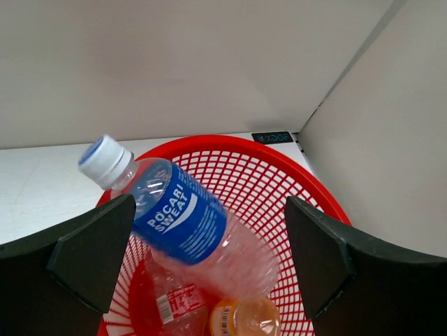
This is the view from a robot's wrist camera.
Along the gripper's pointing direction, would the red label at (178, 301) lie beyond a 1.1 inches advance? Reply YES or NO. NO
Q: lateral offset of the red label at (178, 301) from the end effector's fingertips. Roughly is fine. 2 inches left
Give me the fingertip distance to the orange bottle at (244, 317). Roughly is fine. 8 inches
